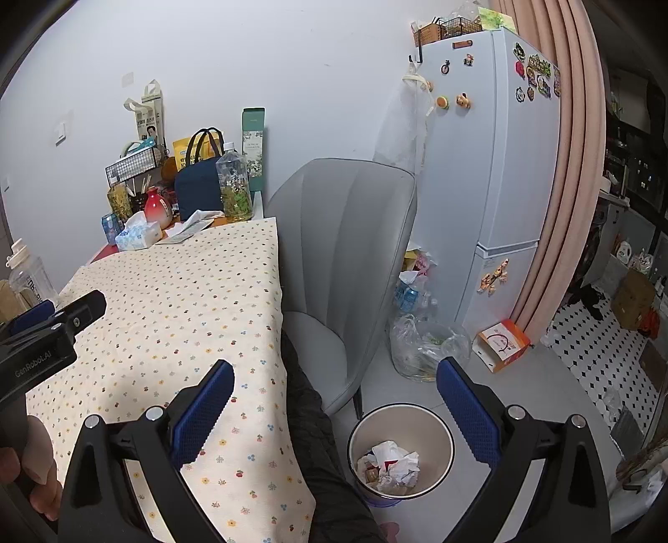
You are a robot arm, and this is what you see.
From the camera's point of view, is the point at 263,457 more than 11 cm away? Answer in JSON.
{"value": true}
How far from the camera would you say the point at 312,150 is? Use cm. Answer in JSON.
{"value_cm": 101.1}
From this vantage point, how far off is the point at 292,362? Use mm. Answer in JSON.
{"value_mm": 554}
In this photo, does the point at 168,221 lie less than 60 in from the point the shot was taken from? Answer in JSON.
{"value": true}
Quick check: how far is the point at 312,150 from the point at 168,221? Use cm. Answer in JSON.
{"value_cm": 66.9}
